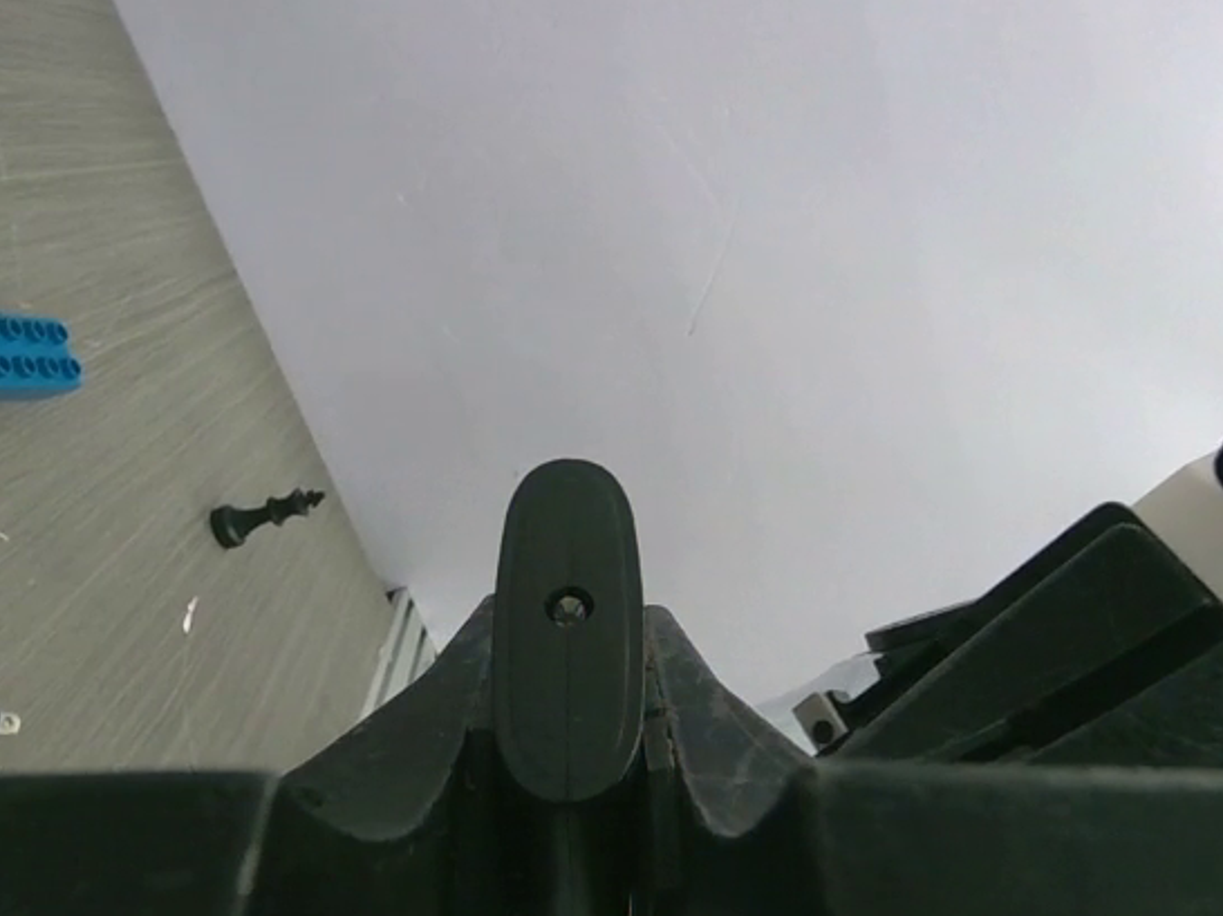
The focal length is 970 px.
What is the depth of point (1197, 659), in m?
0.186
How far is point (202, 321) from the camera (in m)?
0.630
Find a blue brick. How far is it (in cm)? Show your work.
Location: (3, 352)
Opposite edges: (0, 314), (0, 399)
Apparent size = 399 - 314 = 85 px
True size: about 3.5 cm
Distance = focal length * true size / apparent size = 970 * 3.5 / 85 = 39.9 cm
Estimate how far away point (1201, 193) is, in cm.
75.4
